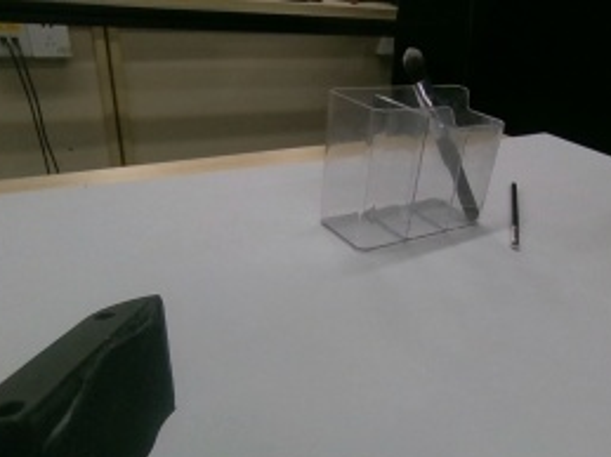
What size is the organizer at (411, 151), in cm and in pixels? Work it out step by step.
Physical size ≈ 13.0 cm
Edges: (326, 167), (491, 167)
Size in pixels = 491 - 326 = 165 px
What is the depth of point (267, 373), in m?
0.250
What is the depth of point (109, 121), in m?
1.394
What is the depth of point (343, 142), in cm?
35.1
